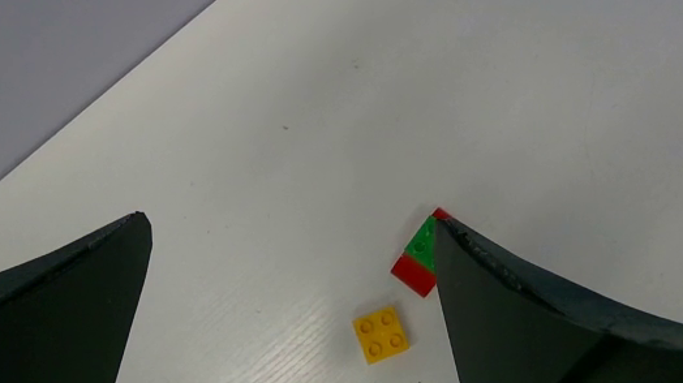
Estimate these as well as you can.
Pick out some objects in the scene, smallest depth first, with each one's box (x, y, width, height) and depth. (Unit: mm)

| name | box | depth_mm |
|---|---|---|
| green toy brick | [404, 216, 33, 58] | 353 |
| yellow toy brick | [353, 306, 56, 57] | 359 |
| red toy brick | [391, 254, 46, 43] | 374 |

